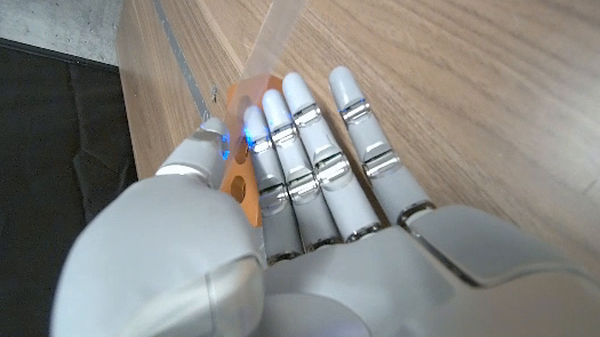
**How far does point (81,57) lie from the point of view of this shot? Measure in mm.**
663

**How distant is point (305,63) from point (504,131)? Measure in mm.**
137

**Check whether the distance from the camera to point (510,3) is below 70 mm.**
nope

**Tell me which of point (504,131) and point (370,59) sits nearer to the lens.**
point (504,131)

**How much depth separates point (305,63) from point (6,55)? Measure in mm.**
320

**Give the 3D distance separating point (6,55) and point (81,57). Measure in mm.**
154

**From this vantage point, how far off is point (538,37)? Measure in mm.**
115

